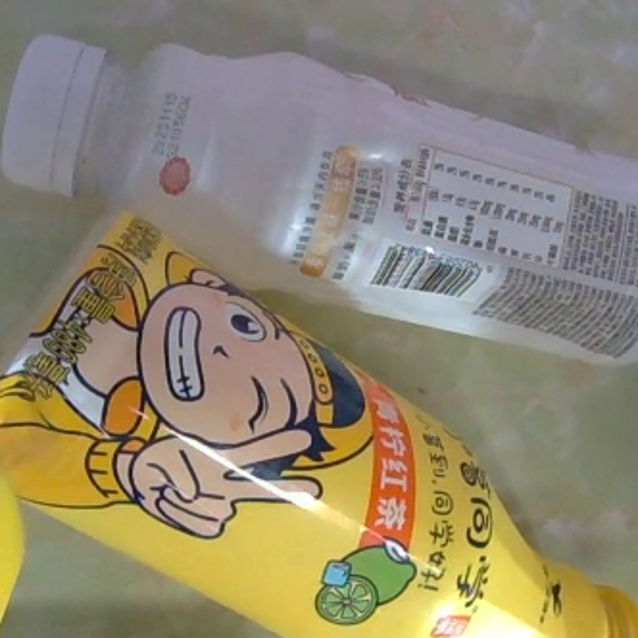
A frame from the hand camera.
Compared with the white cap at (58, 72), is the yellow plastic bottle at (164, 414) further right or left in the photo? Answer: right
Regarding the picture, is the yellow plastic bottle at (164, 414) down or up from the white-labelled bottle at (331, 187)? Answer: down
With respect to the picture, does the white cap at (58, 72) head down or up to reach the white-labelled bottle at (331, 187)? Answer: down
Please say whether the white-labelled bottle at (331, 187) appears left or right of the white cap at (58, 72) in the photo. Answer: right
